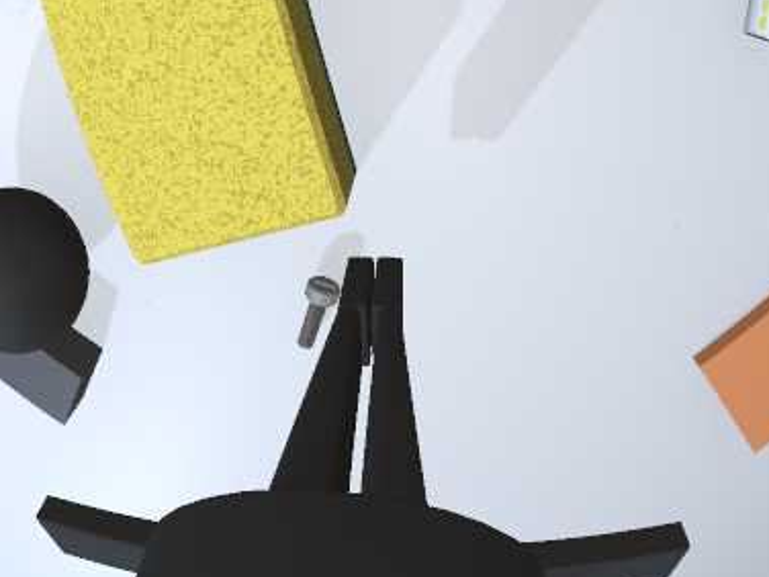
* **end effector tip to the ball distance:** 110 mm
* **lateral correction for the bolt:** 20 mm to the left
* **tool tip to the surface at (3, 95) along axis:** 29 mm
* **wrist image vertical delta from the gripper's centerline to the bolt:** 15 mm down
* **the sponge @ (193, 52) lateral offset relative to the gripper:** 43 mm to the left
